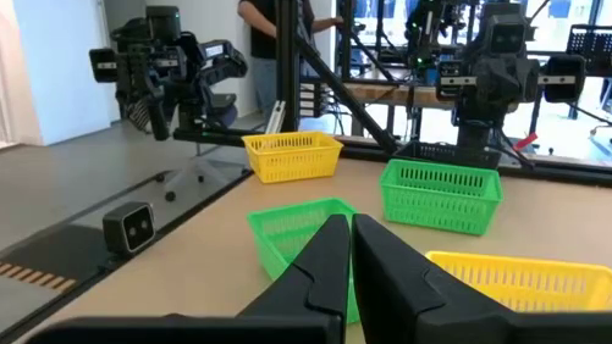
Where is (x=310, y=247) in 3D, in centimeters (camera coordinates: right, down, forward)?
(0.1, 1.6, 8.3)

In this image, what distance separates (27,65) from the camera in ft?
9.499

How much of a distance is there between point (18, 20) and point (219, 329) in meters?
3.562

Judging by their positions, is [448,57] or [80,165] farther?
[80,165]

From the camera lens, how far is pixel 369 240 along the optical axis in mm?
87

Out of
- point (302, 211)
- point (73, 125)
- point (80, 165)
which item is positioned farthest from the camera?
point (73, 125)

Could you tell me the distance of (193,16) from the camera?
3.458 meters

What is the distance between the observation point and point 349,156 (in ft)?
2.573

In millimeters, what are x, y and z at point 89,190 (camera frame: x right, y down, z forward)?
(-1216, 106, 2277)

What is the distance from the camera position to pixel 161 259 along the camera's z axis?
1.478 feet

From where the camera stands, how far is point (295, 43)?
74.4 cm

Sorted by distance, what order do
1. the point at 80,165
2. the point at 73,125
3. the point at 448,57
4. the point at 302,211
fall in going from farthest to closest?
the point at 73,125 → the point at 80,165 → the point at 448,57 → the point at 302,211

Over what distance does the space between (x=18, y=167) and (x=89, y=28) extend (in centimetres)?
131.6

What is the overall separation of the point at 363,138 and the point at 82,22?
10.671ft

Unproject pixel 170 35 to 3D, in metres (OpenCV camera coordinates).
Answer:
(-0.220, -0.222, 0.654)

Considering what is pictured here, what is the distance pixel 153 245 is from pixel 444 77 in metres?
0.444

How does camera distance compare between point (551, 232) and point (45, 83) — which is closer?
point (551, 232)

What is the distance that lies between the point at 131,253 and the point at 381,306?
436 millimetres

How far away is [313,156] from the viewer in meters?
0.678

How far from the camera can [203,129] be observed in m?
0.884

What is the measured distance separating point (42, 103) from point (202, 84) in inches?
113.77

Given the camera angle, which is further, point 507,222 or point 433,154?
point 433,154

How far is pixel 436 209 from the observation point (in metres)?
0.502
